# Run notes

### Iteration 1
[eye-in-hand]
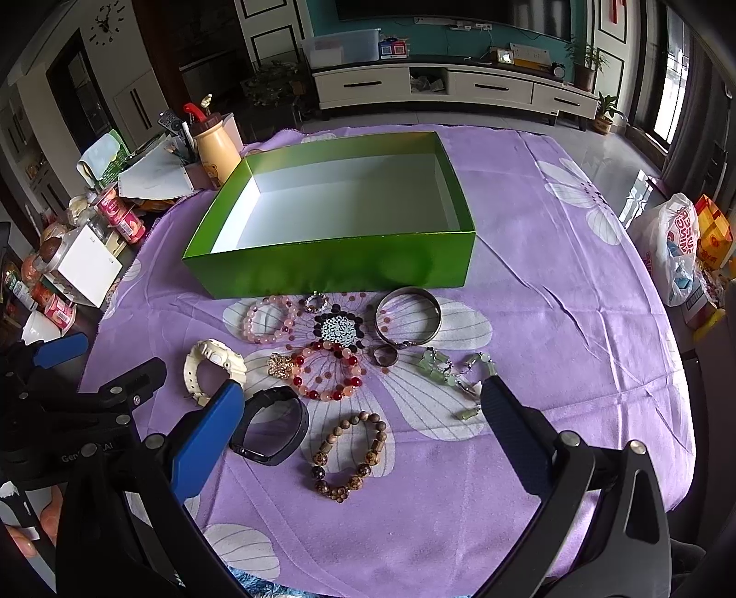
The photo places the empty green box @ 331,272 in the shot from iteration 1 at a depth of 252 mm.

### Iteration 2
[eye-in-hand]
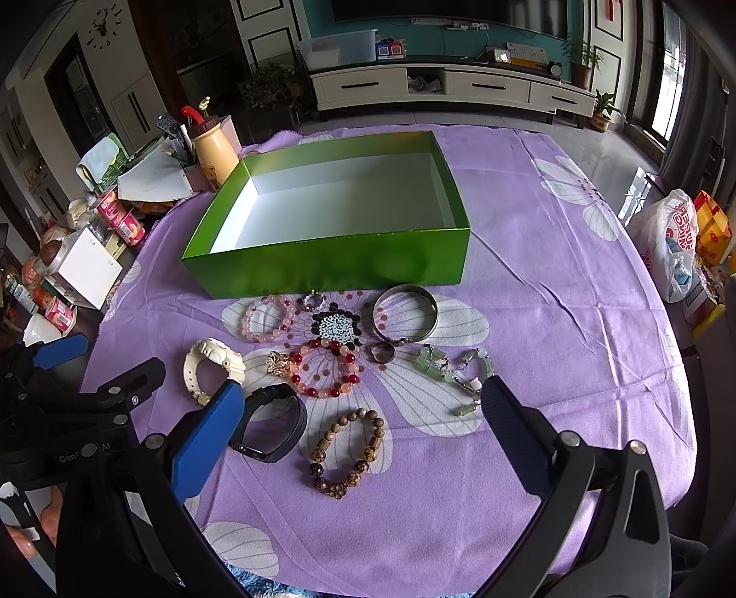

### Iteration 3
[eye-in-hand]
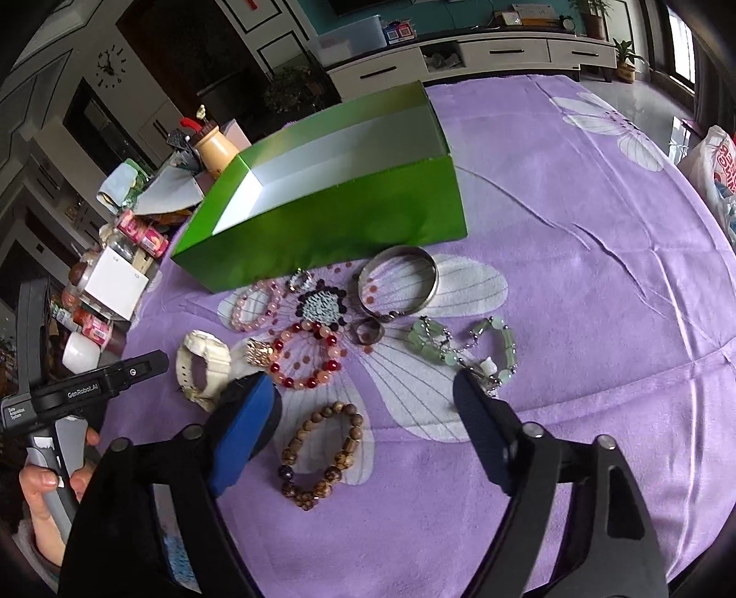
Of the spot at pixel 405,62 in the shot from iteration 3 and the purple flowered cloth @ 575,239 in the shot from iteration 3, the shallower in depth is the purple flowered cloth @ 575,239 in the shot from iteration 3.

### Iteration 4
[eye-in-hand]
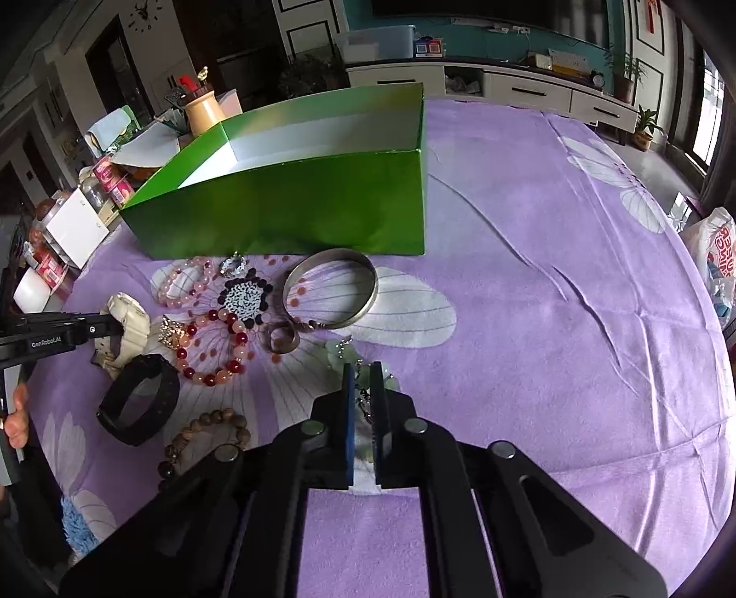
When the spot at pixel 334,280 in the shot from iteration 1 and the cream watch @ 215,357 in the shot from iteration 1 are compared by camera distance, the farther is the spot at pixel 334,280 in the shot from iteration 1.
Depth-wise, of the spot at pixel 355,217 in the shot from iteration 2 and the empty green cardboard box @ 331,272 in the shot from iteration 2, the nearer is the empty green cardboard box @ 331,272 in the shot from iteration 2.
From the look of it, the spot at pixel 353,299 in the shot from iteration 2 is 275 mm from the camera.
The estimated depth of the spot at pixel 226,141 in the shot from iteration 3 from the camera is 408 mm.
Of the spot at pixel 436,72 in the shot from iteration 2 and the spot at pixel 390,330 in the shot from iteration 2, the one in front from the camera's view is the spot at pixel 390,330 in the shot from iteration 2.
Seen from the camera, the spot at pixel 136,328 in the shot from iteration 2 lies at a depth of 295 mm.
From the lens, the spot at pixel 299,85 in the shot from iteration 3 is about 1493 mm away.
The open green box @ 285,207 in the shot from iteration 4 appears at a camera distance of 164 mm.
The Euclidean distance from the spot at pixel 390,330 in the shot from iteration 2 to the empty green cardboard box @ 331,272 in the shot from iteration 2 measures 74 mm.
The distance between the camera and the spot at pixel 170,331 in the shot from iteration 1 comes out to 281 mm.
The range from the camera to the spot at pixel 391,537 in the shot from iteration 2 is 152 mm.
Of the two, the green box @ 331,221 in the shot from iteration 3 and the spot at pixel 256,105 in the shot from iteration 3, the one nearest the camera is the green box @ 331,221 in the shot from iteration 3.
